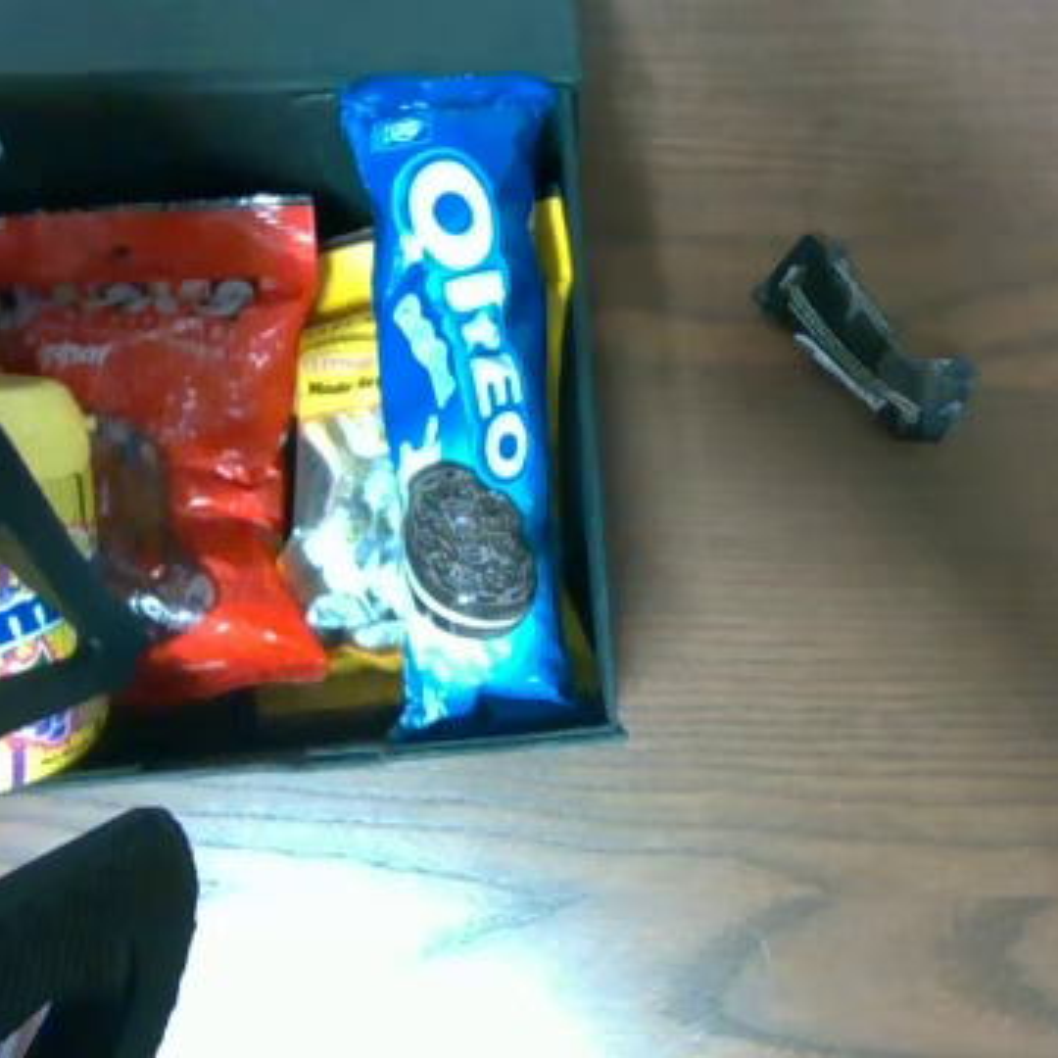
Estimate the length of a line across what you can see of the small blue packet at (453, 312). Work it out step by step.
Real span ≈ 17.0 cm
Edge pixels: (447, 78), (465, 719)
Span in the image = √((465 - 447)² + (719 - 78)²) = 641 px
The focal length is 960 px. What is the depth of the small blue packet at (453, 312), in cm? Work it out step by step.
Distance from the camera = focal length × real span / span in the image = 960 × 17.0 / 641 = 25.5 cm
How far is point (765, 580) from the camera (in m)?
0.332
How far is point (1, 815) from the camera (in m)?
0.297
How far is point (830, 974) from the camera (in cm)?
31.3
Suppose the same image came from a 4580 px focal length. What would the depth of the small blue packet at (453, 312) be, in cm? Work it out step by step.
Distance from the camera = focal length × real span / span in the image = 4580 × 17.0 / 641 = 121.5 cm
